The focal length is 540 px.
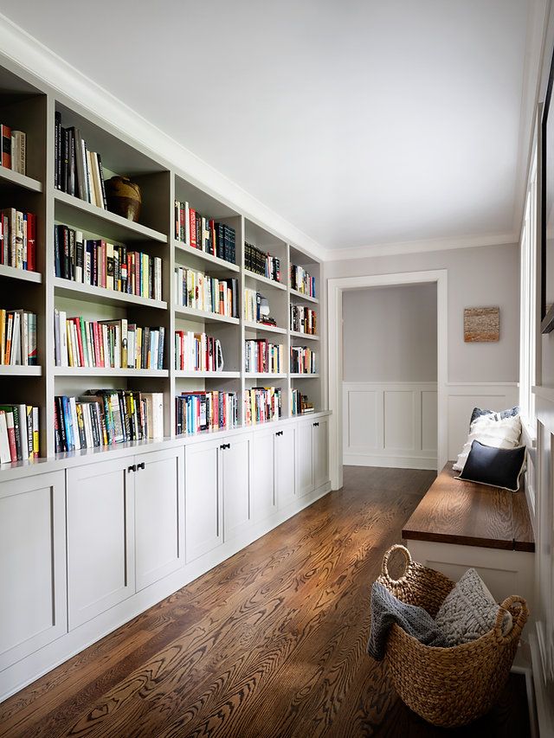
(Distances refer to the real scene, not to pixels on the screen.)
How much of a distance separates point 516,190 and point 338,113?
1819 mm

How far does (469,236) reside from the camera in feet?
16.8

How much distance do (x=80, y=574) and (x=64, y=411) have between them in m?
0.70

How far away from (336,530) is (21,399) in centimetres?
261

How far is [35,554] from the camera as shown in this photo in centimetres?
208

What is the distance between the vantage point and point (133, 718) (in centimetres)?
186

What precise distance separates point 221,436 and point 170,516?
2.13 ft

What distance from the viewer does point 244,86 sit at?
99.0 inches

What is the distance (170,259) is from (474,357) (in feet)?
10.9

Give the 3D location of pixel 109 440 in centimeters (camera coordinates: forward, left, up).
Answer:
(265, 82, -35)

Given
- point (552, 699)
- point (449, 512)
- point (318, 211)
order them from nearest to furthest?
point (552, 699)
point (449, 512)
point (318, 211)

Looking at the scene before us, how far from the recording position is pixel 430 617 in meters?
2.11

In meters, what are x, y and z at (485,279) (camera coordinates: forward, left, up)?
(5.14, -1.98, 0.85)

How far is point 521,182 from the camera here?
372 cm

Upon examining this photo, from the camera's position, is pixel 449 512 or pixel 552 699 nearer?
pixel 552 699

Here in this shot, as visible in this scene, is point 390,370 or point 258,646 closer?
point 258,646

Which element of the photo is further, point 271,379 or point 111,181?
point 271,379

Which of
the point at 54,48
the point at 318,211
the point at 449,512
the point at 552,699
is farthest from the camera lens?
the point at 318,211

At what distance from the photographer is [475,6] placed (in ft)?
6.45

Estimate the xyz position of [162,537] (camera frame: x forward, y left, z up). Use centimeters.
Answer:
(285, 61, -89)

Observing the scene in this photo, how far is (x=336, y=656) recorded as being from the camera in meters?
2.27

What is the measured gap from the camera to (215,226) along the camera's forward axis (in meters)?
3.69

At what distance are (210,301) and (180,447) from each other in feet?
3.55
